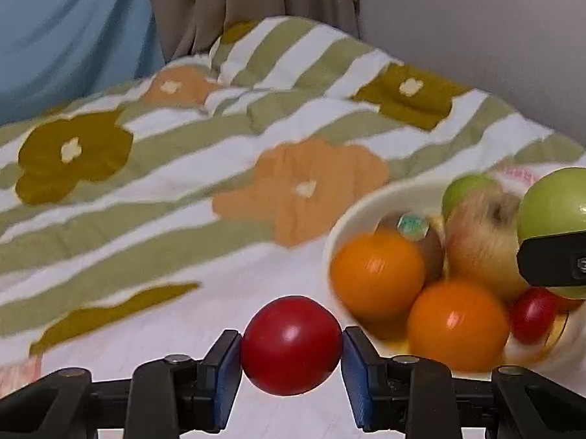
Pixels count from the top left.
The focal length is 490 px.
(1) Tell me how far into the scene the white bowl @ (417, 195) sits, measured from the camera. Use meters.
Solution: 0.387 m.
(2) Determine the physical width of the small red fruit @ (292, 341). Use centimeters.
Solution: 3.2 cm.
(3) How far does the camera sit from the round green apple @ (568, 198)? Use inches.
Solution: 6.5 in.
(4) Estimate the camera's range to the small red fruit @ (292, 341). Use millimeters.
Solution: 140 mm.
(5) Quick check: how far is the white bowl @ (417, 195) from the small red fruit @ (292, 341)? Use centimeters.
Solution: 27.5 cm.
